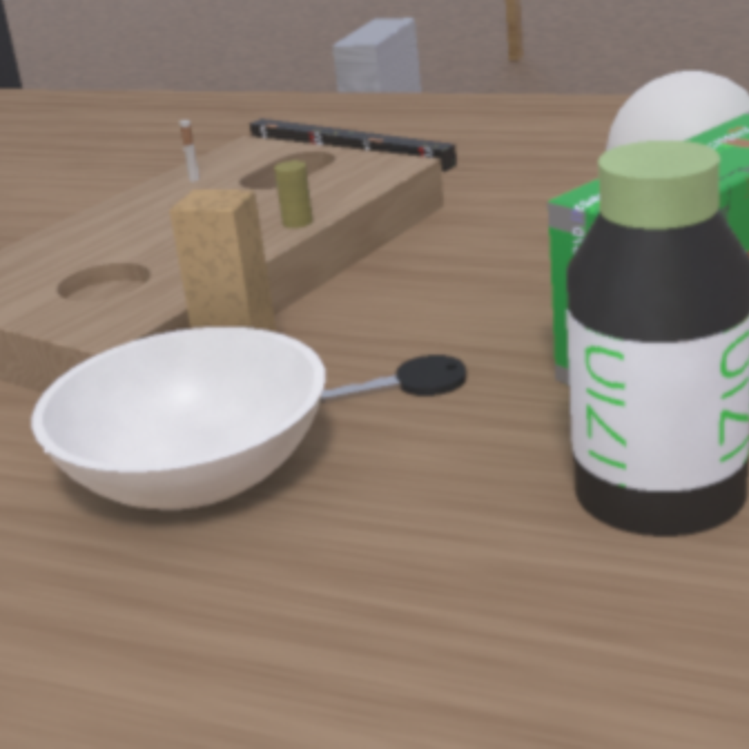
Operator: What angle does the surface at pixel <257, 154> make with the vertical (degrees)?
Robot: 89 deg.
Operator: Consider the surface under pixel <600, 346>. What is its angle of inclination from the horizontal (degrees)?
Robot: 90 deg.
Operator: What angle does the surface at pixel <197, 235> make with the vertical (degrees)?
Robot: 0 deg.
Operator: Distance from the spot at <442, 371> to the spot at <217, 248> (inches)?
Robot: 3.4 in.
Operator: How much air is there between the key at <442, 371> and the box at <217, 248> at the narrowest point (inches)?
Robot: 1.0 in.
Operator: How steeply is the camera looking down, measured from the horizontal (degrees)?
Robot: 28 deg.
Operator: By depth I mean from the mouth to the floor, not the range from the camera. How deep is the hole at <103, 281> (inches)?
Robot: 0.3 in.
